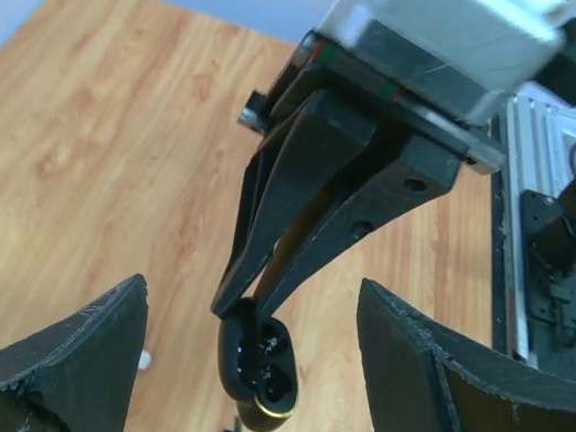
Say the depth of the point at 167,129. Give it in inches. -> ~24.5 in
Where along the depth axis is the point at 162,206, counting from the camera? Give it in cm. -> ~55.7 cm
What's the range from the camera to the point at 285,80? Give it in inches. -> ~7.4 in
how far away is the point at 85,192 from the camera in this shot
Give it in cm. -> ~54.4 cm
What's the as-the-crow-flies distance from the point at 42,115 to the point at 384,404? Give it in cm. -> ~60.4 cm
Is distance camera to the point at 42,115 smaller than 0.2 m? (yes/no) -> no
